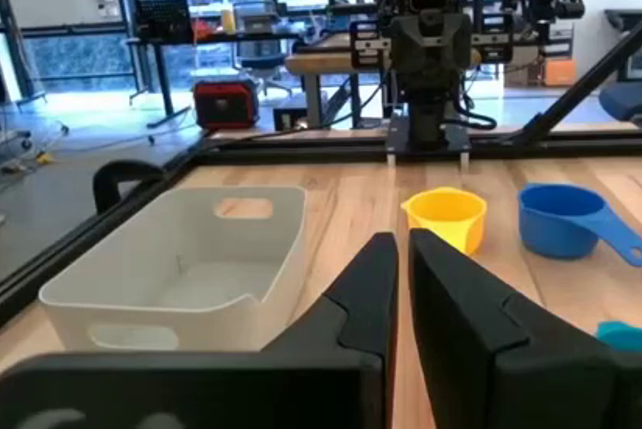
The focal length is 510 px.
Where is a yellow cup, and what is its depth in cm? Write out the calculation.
Location: (446, 211)
Opposite edges: (411, 196), (483, 230)
Span in the image = sqrt((483 - 411)**2 + (230 - 196)**2) = 80 px
Real span ~ 8.0 cm
Depth = focal length * real span / span in the image = 510 * 8.0 / 80 = 51.0 cm
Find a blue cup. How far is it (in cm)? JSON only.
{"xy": [571, 219], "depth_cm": 44.1}
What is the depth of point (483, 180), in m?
0.637
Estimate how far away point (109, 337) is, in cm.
31.0
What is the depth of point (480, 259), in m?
0.458
